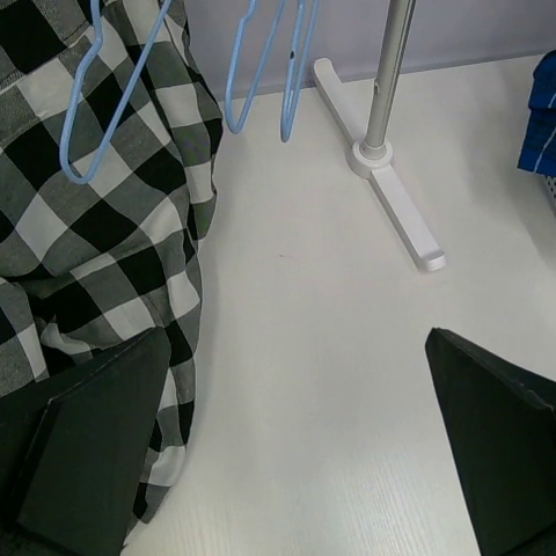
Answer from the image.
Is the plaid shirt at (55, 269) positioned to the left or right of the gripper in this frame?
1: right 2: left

2

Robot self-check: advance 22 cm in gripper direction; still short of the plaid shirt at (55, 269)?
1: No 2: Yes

1

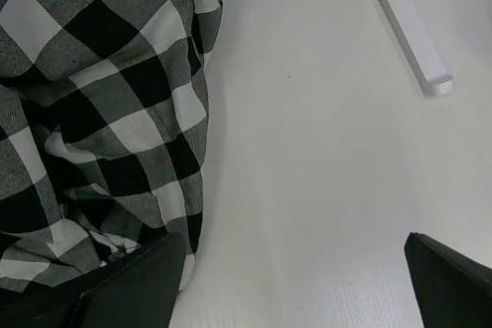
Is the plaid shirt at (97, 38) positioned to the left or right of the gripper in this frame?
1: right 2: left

2

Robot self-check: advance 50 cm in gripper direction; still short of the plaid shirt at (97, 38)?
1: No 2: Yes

1

